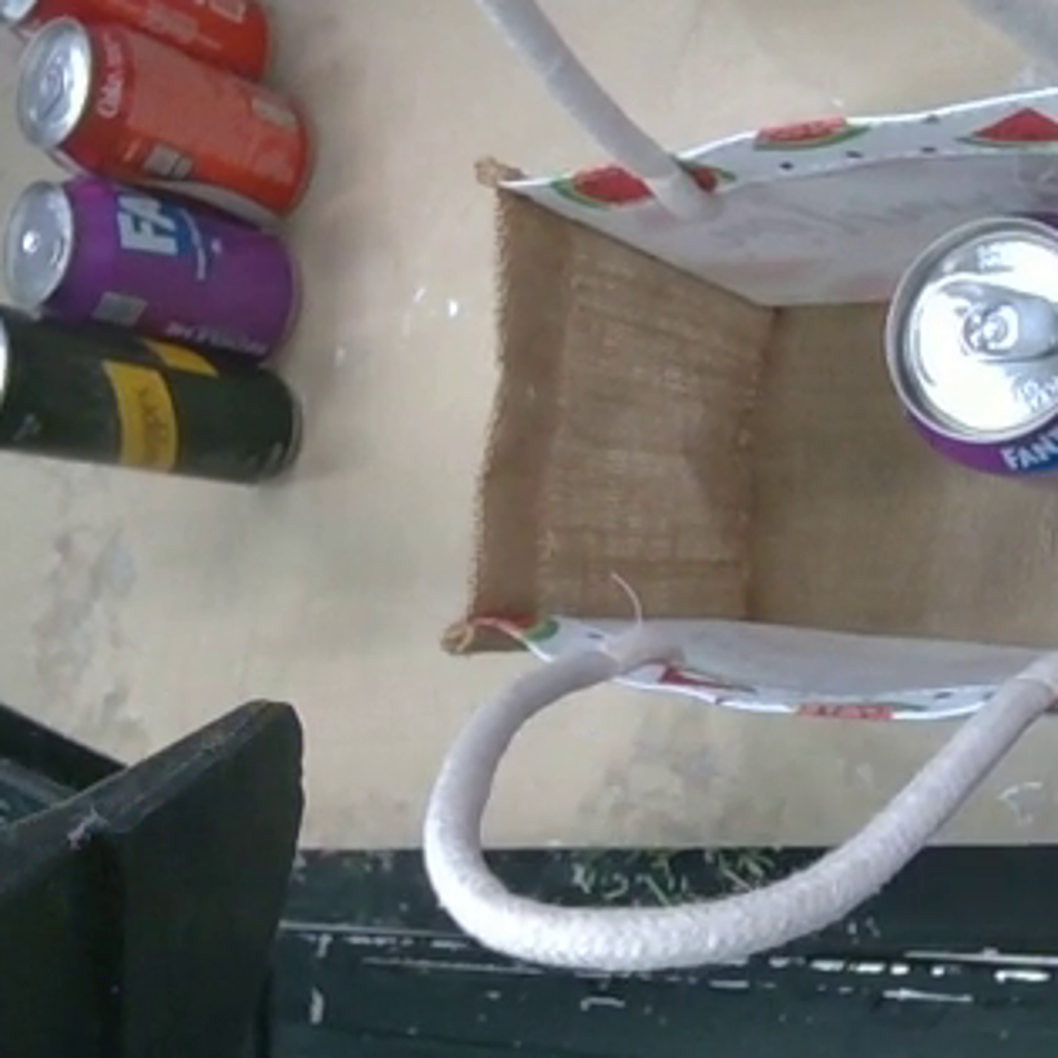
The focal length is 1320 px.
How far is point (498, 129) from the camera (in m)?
0.559
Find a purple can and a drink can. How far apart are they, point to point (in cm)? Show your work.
Purple can: at (95, 250), depth ~ 53.4 cm
Drink can: at (21, 384), depth ~ 50.4 cm
Gap across the image ~ 6.1 cm
Depth gap = 53.4 - 50.4 = 3.0 cm
Straight-line distance = sqrt(gap across the image**2 + depth gap**2) = sqrt(6.1**2 + 3.0**2) = 6.8 cm
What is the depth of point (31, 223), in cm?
54.3
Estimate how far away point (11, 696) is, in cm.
75.0
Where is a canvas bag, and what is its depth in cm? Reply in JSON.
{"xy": [723, 522], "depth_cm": 44.9}
